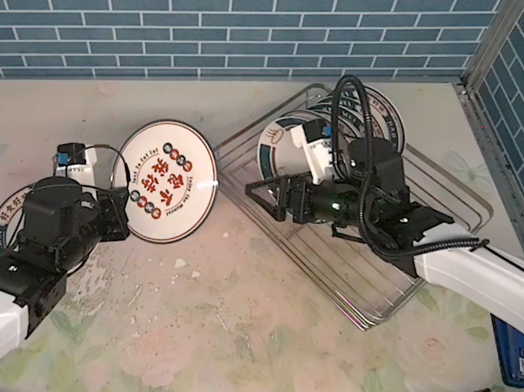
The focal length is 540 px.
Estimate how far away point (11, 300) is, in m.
0.57
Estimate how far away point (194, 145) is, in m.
0.89
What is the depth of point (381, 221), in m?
0.68
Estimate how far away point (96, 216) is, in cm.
72.9
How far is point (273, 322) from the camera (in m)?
0.89
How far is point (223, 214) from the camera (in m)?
1.01
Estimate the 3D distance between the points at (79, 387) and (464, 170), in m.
0.83
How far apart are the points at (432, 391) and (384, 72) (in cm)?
70.3
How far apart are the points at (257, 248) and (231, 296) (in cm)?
10.2
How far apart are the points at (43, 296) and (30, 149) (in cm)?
56.5
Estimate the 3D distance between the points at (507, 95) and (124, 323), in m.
0.92
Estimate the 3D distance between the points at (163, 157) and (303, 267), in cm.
30.7
